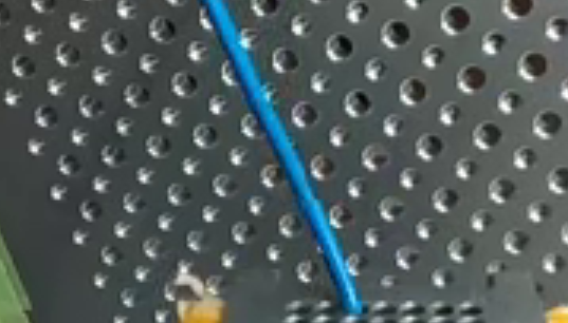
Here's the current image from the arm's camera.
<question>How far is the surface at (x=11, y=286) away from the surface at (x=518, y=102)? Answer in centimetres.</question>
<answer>about 23 centimetres</answer>
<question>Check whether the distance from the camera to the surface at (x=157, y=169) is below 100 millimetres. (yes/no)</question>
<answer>no</answer>
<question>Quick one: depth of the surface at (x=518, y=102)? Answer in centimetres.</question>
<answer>about 30 centimetres</answer>
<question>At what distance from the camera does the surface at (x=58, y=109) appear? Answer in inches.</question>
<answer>about 14 inches</answer>
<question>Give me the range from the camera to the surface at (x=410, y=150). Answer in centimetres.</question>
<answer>about 32 centimetres</answer>
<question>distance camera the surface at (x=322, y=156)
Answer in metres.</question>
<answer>about 0.33 metres</answer>
